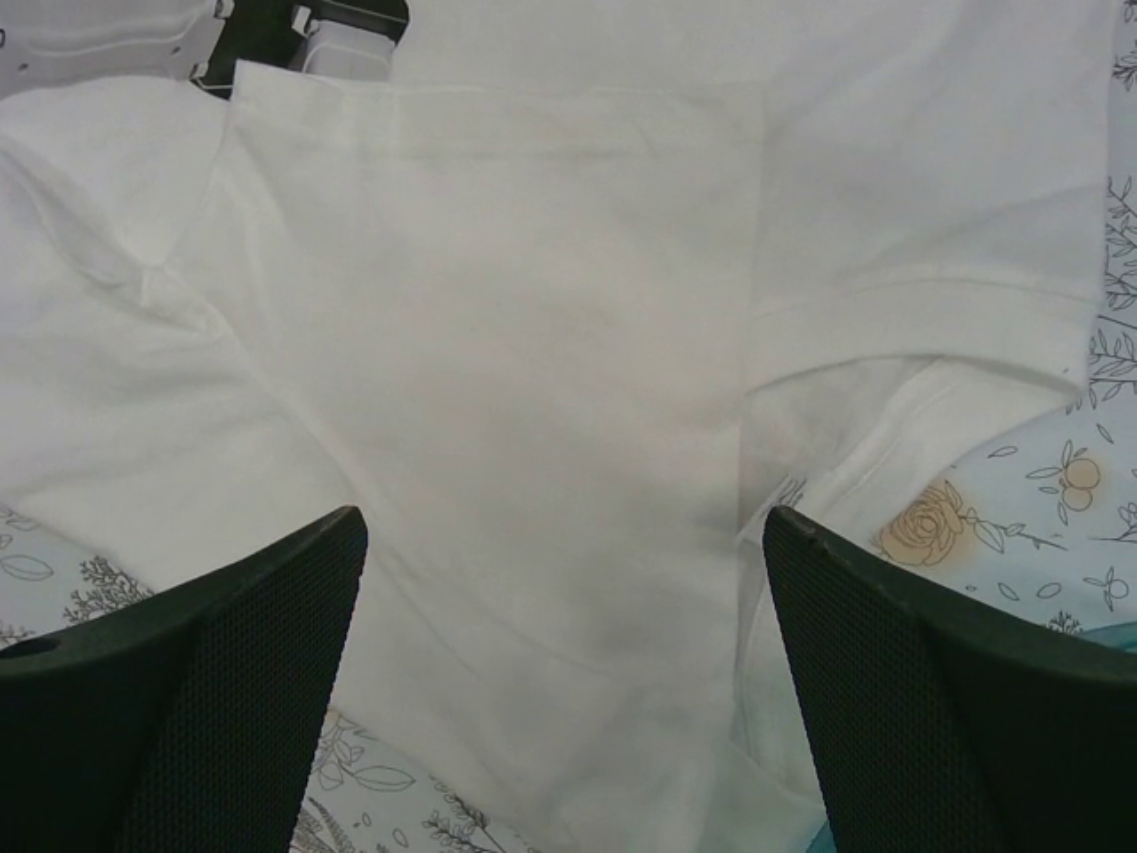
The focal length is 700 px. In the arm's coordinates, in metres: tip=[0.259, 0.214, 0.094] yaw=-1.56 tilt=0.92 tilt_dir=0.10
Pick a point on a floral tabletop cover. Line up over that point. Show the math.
Floral tabletop cover: pixel (1024, 525)
Spot straight below the gripper: (592, 504)
Error right in the image ≈ 0.134 m
Error up in the image ≈ -0.005 m
Image right, in the arm's axes = (cos(yaw), sin(yaw)) = (cos(-1.56), sin(-1.56)) = (0.011, -1.000)
Image up, in the arm's axes = (-sin(yaw), cos(yaw)) = (1.000, 0.011)
Move = error right × image right + error up × image up = 0.134 × (0.011, -1.000) + (-0.005) × (1.000, 0.011) = (-0.004, -0.134) m
New position = tip + move = (0.259, 0.214) + (-0.004, -0.134) = (0.255, 0.080) m
Distance to move = √((-0.004)² + (-0.134)²) = 0.134 m
Already lined up (within 0.02 m)? 0.134 ≥ 0.02, so no
